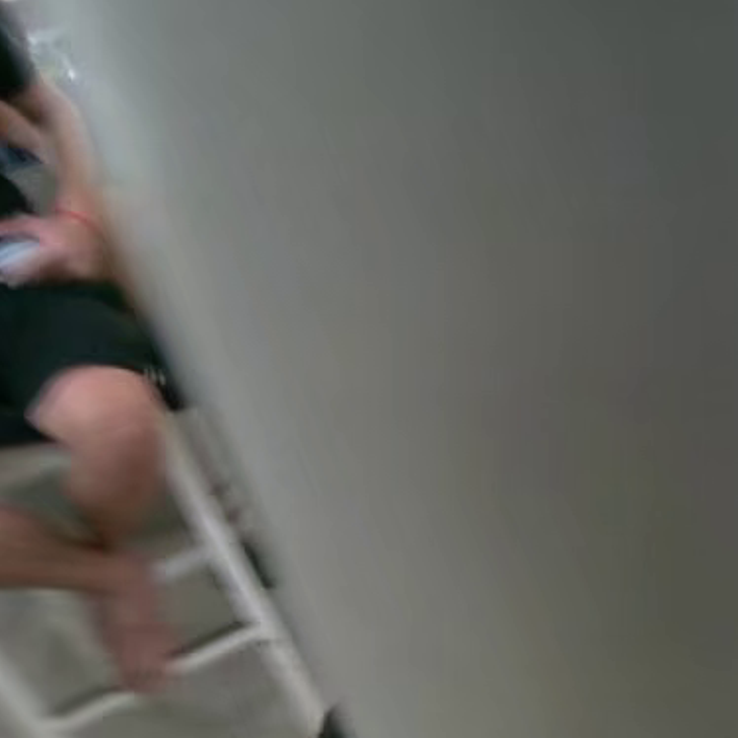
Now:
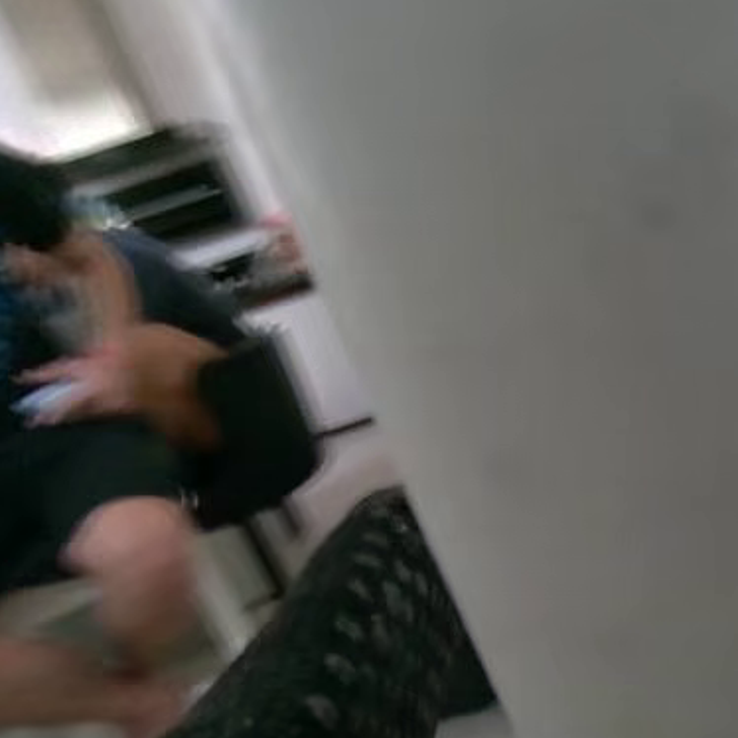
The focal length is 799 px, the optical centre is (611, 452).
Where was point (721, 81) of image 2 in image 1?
out of view
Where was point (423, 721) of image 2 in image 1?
on the gripper
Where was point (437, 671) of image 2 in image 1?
on the gripper
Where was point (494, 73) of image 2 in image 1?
out of view
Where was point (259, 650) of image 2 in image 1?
on the gripper
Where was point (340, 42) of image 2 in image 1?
out of view
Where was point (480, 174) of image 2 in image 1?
out of view
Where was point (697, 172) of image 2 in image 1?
out of view
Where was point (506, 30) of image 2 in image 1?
out of view
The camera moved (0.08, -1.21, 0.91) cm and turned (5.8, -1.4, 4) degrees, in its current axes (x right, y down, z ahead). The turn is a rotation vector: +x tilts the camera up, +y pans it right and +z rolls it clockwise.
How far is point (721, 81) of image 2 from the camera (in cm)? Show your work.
In image 1: out of view, so can't triangulate
Depth ≈ 4.6 cm
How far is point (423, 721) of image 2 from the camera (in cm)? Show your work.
In image 1: it moves with the camera, so can't triangulate
Depth ≈ 7.1 cm
